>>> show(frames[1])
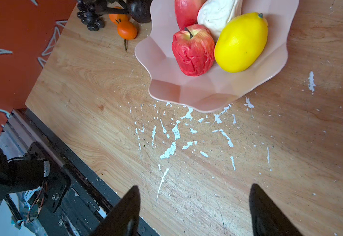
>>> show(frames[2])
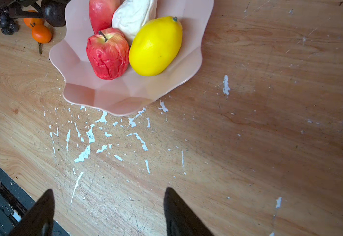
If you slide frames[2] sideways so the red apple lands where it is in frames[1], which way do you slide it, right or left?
right
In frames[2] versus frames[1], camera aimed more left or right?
right
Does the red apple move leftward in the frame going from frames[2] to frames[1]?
no
